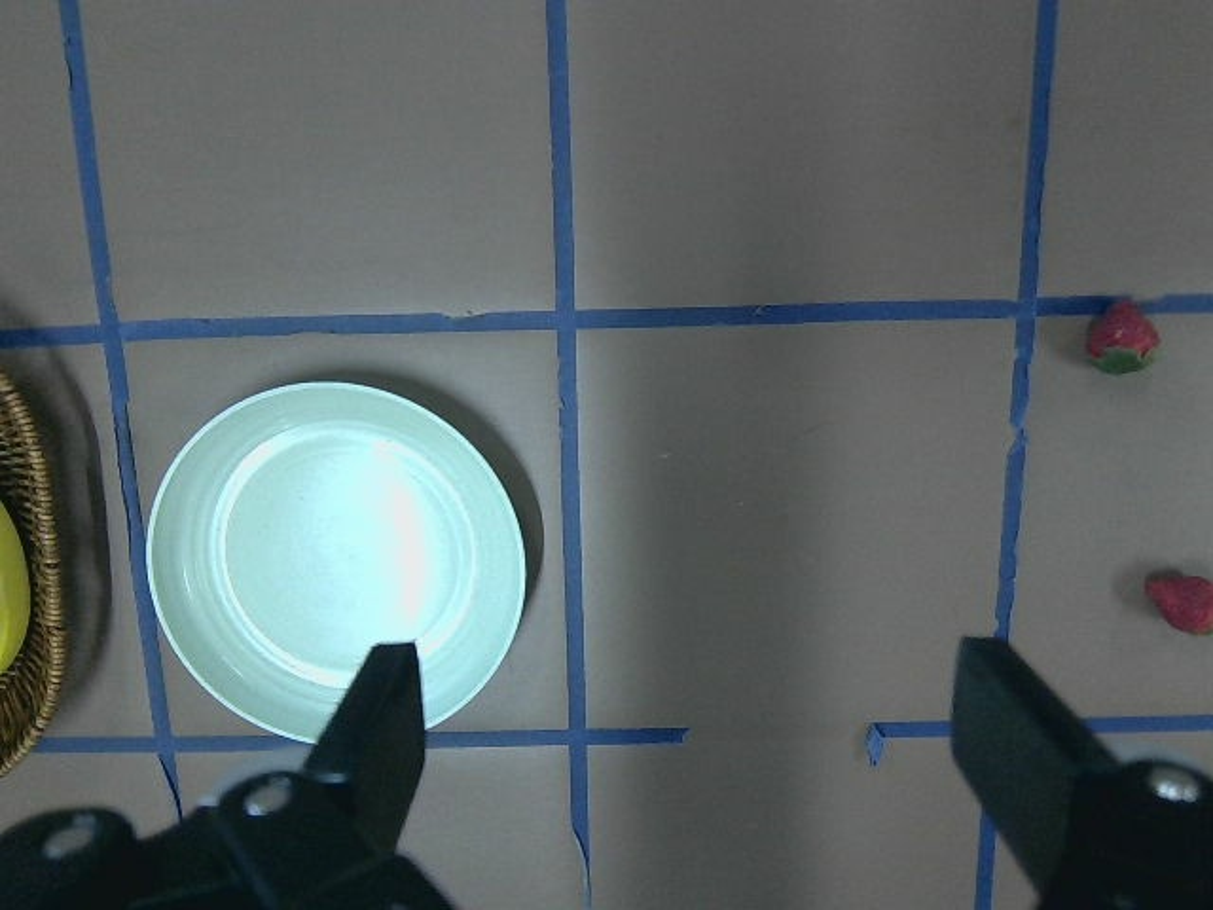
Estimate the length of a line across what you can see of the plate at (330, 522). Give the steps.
Real size ≈ 19.6 cm
Edges: (149, 582), (520, 535)
Apparent size = √((520 - 149)² + (582 - 535)²) = 374 px
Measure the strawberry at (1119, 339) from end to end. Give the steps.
Real size ≈ 3.2 cm
Edges: (1099, 316), (1143, 366)
Apparent size = √((1143 - 1099)² + (366 - 316)²) = 67 px
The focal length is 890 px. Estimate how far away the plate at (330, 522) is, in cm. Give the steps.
Distance from the camera = focal length · real size / apparent size = 890 · 19.6 / 374 = 46.6 cm
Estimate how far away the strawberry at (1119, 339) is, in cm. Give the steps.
Distance from the camera = focal length · real size / apparent size = 890 · 3.2 / 67 = 42.5 cm
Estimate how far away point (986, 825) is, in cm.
51.8
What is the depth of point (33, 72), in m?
0.43
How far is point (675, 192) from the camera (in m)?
0.45
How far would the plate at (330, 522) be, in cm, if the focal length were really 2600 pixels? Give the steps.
Distance from the camera = focal length · real size / apparent size = 2600 · 19.6 / 374 = 136.3 cm
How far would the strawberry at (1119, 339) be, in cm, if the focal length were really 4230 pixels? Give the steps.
Distance from the camera = focal length · real size / apparent size = 4230 · 3.2 / 67 = 202.0 cm
